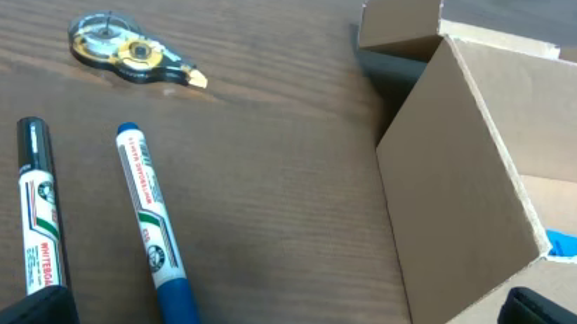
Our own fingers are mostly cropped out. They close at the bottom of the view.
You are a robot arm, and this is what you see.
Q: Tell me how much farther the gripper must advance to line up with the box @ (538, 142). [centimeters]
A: Roughly 22.5 cm.
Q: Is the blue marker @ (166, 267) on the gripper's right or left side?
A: Left for the blue marker @ (166, 267).
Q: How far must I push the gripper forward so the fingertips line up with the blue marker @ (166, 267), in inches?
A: 3.7 in along the approach axis.
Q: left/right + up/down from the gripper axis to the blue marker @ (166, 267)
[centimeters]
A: Move the gripper 5.4 cm to the left and 6.8 cm down.
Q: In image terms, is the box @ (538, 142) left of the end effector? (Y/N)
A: N
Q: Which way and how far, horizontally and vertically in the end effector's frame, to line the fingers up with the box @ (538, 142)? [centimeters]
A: The alignment correction needed for the box @ (538, 142) in gripper coordinates is 18.2 cm to the right and 6.5 cm down.
